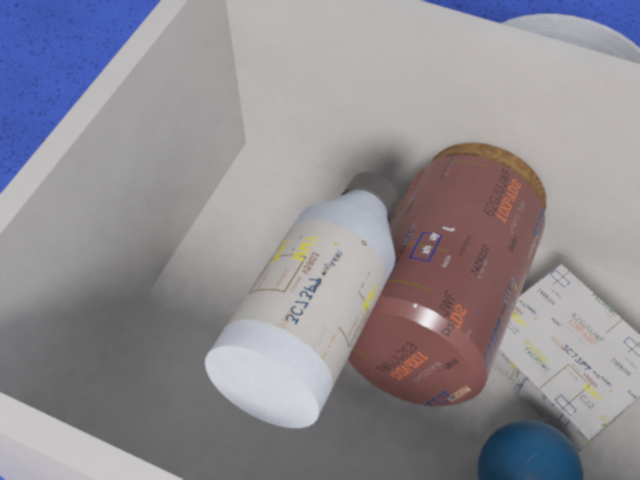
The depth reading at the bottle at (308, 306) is 13.4 in.
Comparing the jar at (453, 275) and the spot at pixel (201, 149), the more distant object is the spot at pixel (201, 149).
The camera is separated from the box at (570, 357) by 18.4 in.
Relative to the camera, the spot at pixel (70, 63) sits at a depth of 25.5 in.
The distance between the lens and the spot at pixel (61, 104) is 24.6 in.
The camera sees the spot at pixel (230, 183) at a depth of 22.7 in.
